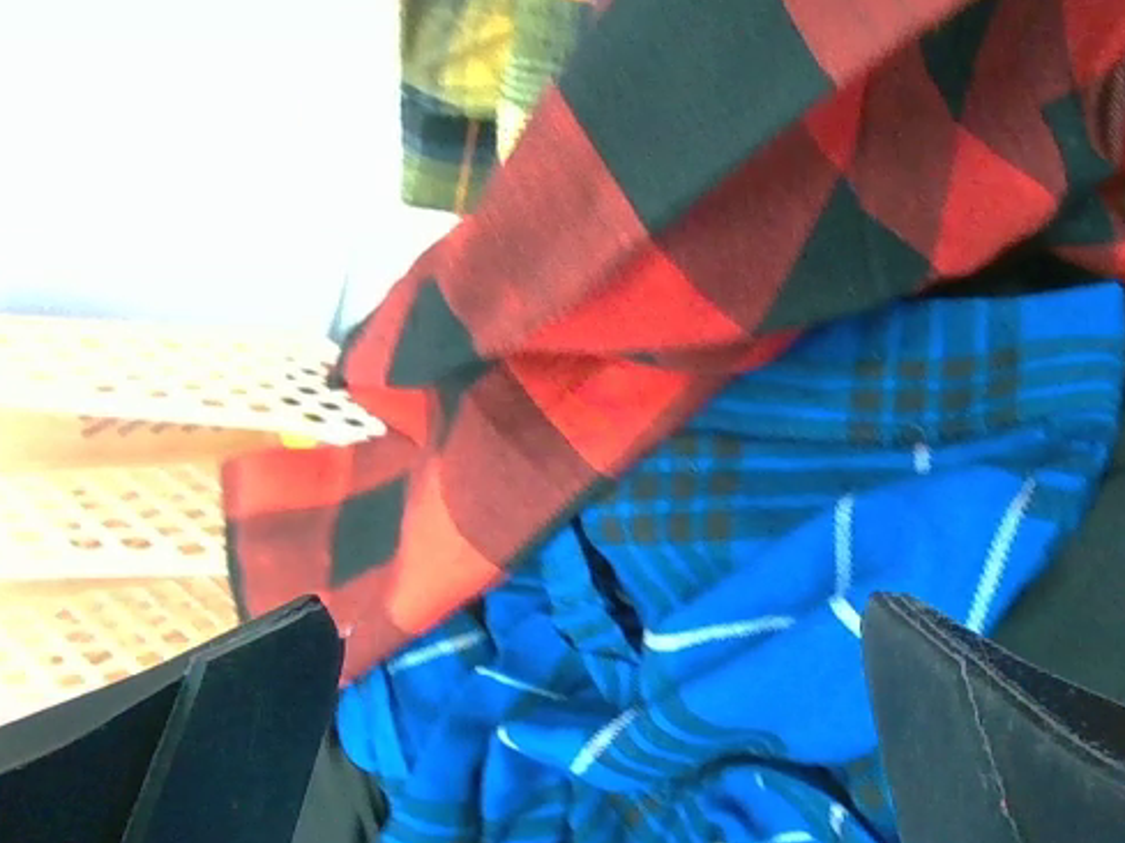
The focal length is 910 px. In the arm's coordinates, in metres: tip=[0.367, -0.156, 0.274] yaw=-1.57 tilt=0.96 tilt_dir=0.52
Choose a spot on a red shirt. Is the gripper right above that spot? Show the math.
Red shirt: at (658, 215)
Going straight down, the gripper lands at: (759, 569)
Error right in the image: about -0.001 m
Error up in the image: about 0.068 m
Image right, in the arm's axes = (cos(yaw), sin(yaw)) = (cos(-1.57), sin(-1.57)) = (0.001, -1.000)
Image up, in the arm's axes = (-sin(yaw), cos(yaw)) = (1.000, 0.001)
Move = error right * image right + error up * image up = -0.001 * (0.001, -1.000) + 0.068 * (1.000, 0.001) = (0.068, 0.001) m
Goal = tip + move = (0.367, -0.156) + (0.068, 0.001) = (0.435, -0.155) m
Distance to move = sqrt(0.068^2 + 0.001^2) = 0.068 m
Lined up (within 0.02 m)? 0.068 >= 0.02, so no
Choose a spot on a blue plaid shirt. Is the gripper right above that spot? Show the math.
Blue plaid shirt: at (819, 632)
Going straight down, the gripper lands at: (759, 569)
Error right in the image: about 0.014 m
Error up in the image: about -0.012 m
Image right, in the arm's axes = (cos(yaw), sin(yaw)) = (cos(-1.57), sin(-1.57)) = (0.001, -1.000)
Image up, in the arm's axes = (-sin(yaw), cos(yaw)) = (1.000, 0.001)
Move = error right * image right + error up * image up = 0.014 * (0.001, -1.000) + (-0.012) * (1.000, 0.001) = (-0.012, -0.014) m
Goal = tip + move = (0.367, -0.156) + (-0.012, -0.014) = (0.355, -0.170) m
Distance to move = sqrt((-0.012)^2 + (-0.014)^2) = 0.018 m
Lined up (within 0.02 m)? 0.018 < 0.02, so yes
